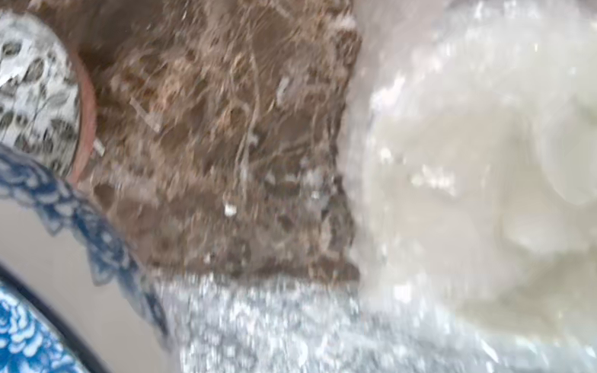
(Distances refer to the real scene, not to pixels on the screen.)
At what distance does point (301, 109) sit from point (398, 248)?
105 mm

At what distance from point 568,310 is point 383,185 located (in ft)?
0.24

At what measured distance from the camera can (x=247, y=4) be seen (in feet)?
0.96

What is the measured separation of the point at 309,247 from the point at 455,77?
125mm

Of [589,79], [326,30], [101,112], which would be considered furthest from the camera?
[101,112]

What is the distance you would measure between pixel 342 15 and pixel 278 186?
0.09m

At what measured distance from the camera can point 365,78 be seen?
0.21m

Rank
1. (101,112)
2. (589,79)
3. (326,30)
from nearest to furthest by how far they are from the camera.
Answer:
(589,79) < (326,30) < (101,112)

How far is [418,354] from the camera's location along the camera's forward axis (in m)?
0.29

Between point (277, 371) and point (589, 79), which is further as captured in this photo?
point (277, 371)

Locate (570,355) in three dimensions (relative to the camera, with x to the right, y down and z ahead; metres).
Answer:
(0.090, 0.054, 0.211)

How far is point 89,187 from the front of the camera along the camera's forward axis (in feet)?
1.03

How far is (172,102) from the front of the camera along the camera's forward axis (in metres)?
0.30

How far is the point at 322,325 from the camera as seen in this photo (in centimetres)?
29.7

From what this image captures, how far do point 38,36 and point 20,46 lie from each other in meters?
0.02

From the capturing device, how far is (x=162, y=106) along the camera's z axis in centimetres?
30.4

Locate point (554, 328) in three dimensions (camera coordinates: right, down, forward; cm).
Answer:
(8.6, 4.6, 21.2)

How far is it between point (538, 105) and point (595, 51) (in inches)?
0.87

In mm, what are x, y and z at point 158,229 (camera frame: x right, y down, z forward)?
(-88, 25, 309)

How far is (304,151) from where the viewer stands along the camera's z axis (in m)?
0.29

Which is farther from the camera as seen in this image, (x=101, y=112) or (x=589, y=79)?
(x=101, y=112)

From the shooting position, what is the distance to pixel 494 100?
204 mm
